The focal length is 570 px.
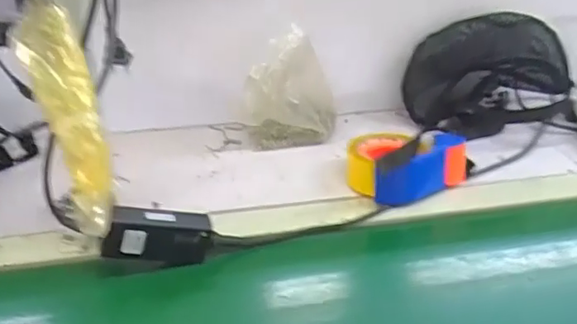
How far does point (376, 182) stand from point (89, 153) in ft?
1.836

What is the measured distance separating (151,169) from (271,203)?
18.2cm

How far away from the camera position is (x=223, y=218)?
2.322 ft

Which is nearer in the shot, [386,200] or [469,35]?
[386,200]

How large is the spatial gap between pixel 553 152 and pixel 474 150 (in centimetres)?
13.1

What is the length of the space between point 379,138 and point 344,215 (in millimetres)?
130

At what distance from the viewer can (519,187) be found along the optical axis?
2.475 ft

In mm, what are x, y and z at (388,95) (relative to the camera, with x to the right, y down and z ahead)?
(163, -109, 928)

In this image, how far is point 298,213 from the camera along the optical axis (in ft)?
2.383

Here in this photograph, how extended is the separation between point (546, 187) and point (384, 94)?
0.948 feet

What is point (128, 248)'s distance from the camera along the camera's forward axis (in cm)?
60.4

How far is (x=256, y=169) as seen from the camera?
2.650 ft

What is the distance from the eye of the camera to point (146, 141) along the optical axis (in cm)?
85.5

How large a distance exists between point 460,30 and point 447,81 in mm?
85

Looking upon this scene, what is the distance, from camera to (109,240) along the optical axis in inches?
23.49

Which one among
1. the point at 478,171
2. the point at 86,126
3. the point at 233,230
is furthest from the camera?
the point at 478,171

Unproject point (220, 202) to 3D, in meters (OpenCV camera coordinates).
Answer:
(-0.089, 0.053, 0.744)

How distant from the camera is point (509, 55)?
900 mm

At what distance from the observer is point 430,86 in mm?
923

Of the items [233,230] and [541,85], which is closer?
[233,230]

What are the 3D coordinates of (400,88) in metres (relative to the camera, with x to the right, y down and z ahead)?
(0.181, -0.118, 0.917)

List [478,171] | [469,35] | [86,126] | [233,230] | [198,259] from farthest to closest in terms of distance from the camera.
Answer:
[469,35]
[478,171]
[233,230]
[198,259]
[86,126]

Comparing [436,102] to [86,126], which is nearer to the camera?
[86,126]
